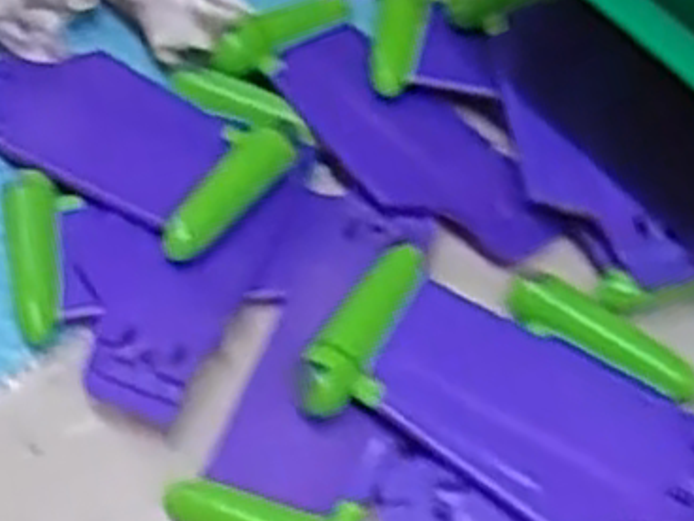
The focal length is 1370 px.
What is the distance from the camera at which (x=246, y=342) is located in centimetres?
30.0

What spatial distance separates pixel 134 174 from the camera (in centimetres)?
31.1

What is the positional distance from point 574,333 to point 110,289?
0.101 meters

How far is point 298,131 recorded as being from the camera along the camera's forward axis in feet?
1.057

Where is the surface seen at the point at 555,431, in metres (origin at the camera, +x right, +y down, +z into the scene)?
(0.042, 0.035, 0.284)

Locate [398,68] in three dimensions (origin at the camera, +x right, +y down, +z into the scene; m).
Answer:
(0.013, -0.046, 0.332)

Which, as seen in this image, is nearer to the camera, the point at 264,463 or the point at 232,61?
the point at 264,463

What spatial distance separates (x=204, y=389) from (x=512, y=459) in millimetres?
66

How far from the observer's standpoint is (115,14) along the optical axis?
35.0 cm

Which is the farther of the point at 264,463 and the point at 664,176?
the point at 664,176

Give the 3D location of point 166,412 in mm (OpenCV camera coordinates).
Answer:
(-38, 32, 289)

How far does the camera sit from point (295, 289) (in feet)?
1.012

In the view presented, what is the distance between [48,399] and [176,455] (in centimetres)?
3.1

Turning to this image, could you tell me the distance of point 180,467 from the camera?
11.25 inches

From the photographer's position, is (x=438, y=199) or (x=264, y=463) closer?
(x=264, y=463)

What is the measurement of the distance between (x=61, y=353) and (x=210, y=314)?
0.110ft

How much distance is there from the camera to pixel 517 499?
0.275 m

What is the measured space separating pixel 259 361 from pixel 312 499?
34 mm

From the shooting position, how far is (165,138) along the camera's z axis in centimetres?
31.7

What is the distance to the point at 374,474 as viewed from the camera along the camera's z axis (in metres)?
0.281

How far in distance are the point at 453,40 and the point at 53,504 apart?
0.486ft
